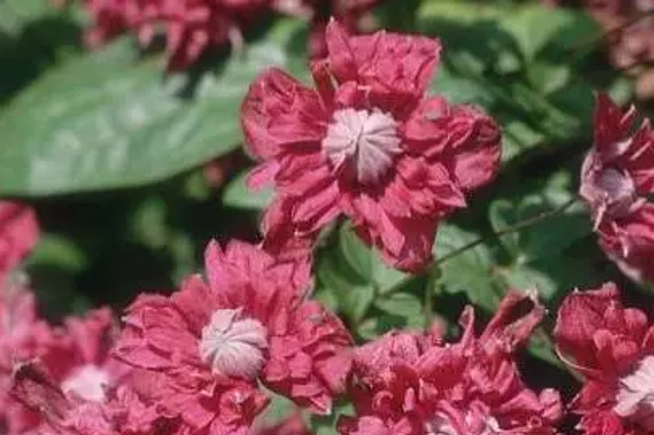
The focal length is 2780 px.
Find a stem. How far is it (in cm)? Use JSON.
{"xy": [479, 242], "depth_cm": 63.5}
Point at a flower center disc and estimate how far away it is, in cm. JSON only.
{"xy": [363, 142], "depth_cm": 59.1}
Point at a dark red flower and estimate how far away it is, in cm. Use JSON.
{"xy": [646, 395], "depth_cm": 58.6}
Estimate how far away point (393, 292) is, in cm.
64.3
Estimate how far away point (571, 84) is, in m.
0.707
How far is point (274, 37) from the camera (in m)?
0.736
